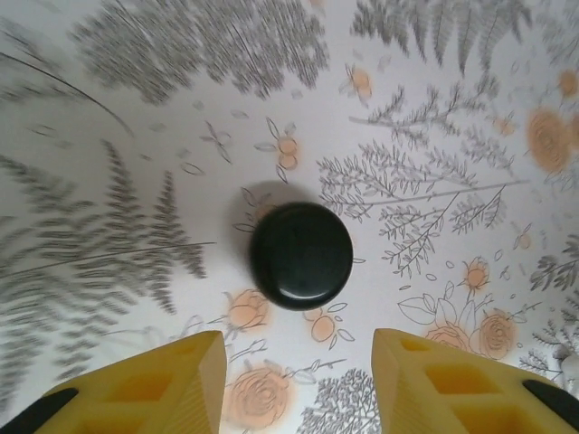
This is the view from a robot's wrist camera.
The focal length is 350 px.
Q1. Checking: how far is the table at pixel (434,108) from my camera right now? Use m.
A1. approx. 0.214 metres

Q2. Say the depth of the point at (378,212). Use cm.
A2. approx. 19.2 centimetres

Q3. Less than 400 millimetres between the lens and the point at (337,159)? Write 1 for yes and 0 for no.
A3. 1

